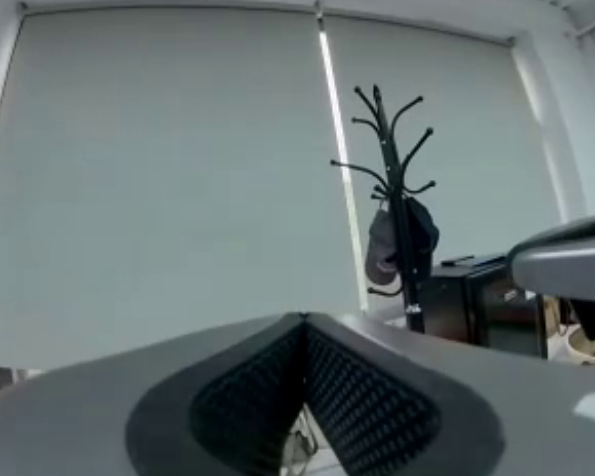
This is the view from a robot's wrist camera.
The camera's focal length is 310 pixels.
Looking at this photo, what's the depth of point x=333, y=56 (meters)? Roughly is fine. Answer: 1.6
How much distance separates the camera from point x=378, y=52 (meters)? Roughly is fine. Answer: 1.7
Looking at this photo, what's the depth of point x=419, y=226 (meters)? Roughly is fine. Answer: 1.0
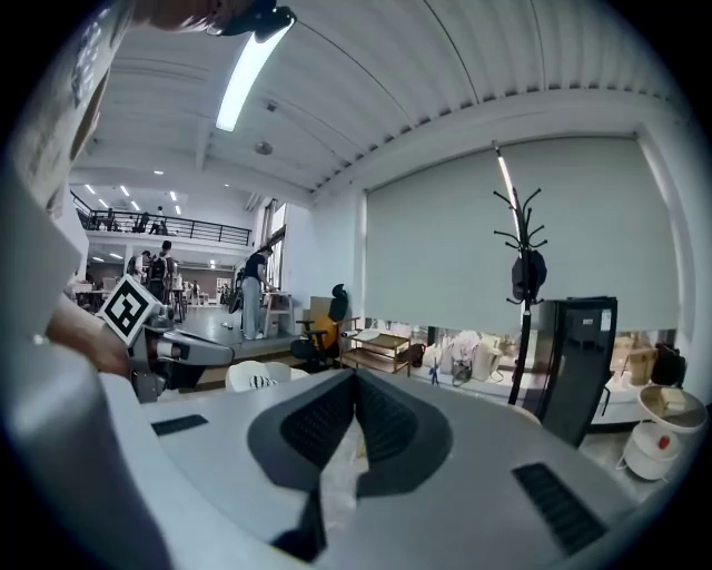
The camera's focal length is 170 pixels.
Looking at this photo, what's the depth of point x=421, y=375 (meters)? Roughly is fine. Answer: 1.5
How much distance separates the camera from point x=308, y=268 (meters)? Roughly is fine. Answer: 3.1
Looking at this photo, what's the depth of point x=500, y=204 (meters)? Roughly is fine. Answer: 1.2
